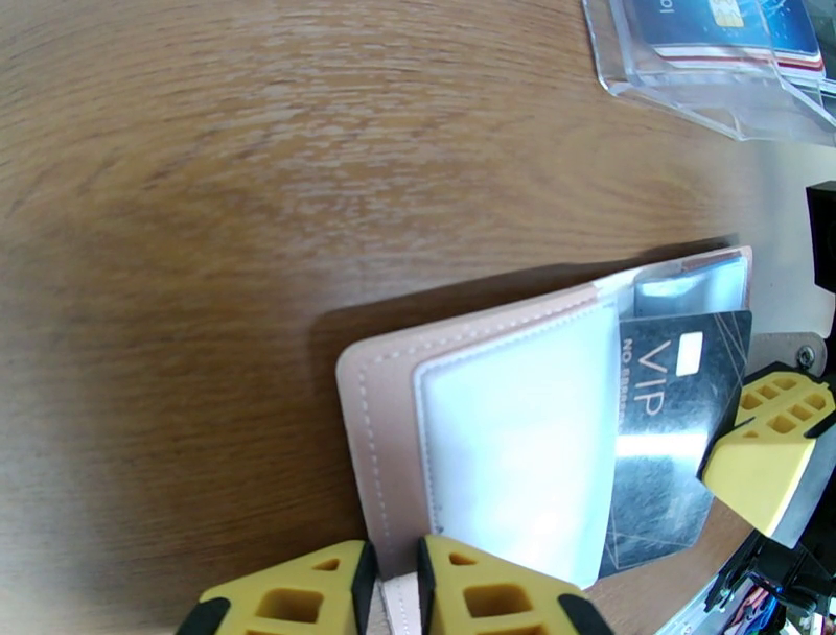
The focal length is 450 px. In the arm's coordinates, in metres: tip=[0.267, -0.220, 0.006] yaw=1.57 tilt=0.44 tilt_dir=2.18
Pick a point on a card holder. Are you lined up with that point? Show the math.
Card holder: pixel (491, 440)
Going straight down, the gripper lands at: (410, 545)
Gap right in the picture ≈ 0.015 m
Gap up in the picture ≈ 0.026 m
Picture right, in the arm's axes = (cos(yaw), sin(yaw)) = (cos(1.57), sin(1.57)) = (0.001, 1.000)
Picture up, in the arm's axes = (-sin(yaw), cos(yaw)) = (-1.000, 0.001)
Move = gap right * picture right + gap up * picture up = 0.015 * (0.001, 1.000) + 0.026 * (-1.000, 0.001) = (-0.026, 0.015) m
Target = tip + move = (0.267, -0.220) + (-0.026, 0.015) = (0.241, -0.205) m
Length of the move = sqrt((-0.026)^2 + 0.015^2) = 0.030 m
Lined up (within 0.02 m)? 0.030 >= 0.02, so no
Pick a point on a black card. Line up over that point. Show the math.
Black card: pixel (669, 419)
Going straight down, the gripper lands at: (410, 545)
Gap right in the picture ≈ 0.070 m
Gap up in the picture ≈ 0.021 m
Picture right, in the arm's axes = (cos(yaw), sin(yaw)) = (cos(1.57), sin(1.57)) = (0.001, 1.000)
Picture up, in the arm's axes = (-sin(yaw), cos(yaw)) = (-1.000, 0.001)
Move = gap right * picture right + gap up * picture up = 0.070 * (0.001, 1.000) + 0.021 * (-1.000, 0.001) = (-0.021, 0.070) m
Target = tip + move = (0.267, -0.220) + (-0.021, 0.070) = (0.246, -0.150) m
Length of the move = sqrt((-0.021)^2 + 0.070^2) = 0.073 m
Lined up before the move (within 0.02 m)? 0.073 >= 0.02, so no
